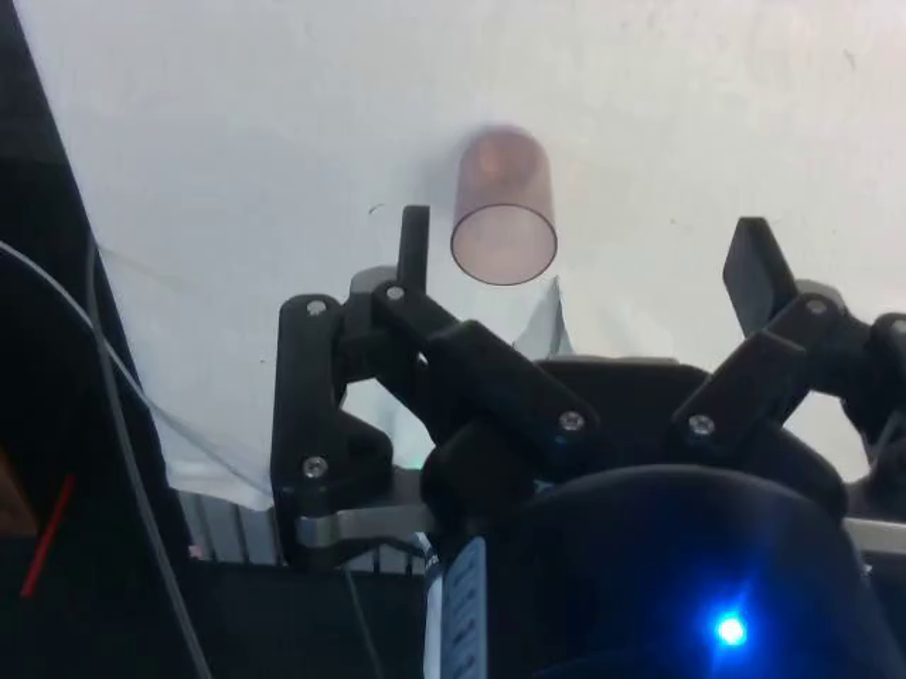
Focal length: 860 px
the translucent pink cup - width: 6.2 centimetres
depth to the translucent pink cup: 52.9 centimetres
